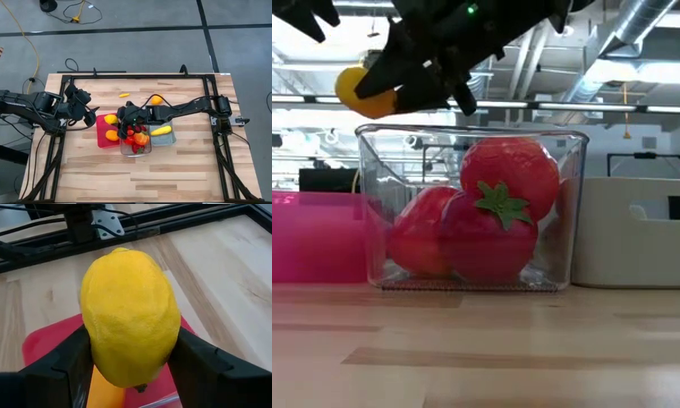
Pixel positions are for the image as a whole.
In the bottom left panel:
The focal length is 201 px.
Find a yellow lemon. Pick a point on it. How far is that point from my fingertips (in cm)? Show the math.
Where the fingertips would meet: at (129, 333), depth: about 10.9 cm
Yellow lemon: at (129, 316), depth: about 7.8 cm
Forward = object depth - fingertip depth = 7.8 - 10.9 = -3.1 cm
Right of the fingertips: about -0.3 cm
Down from the fingertips: about -1.2 cm
Distance = sqrt(forward^2 + right^2 + down^2) = sqrt((-3.1)^2 + (-0.3)^2 + (-1.2)^2) = 3.3 cm
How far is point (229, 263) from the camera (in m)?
0.36
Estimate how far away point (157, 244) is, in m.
0.42
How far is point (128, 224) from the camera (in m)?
0.45
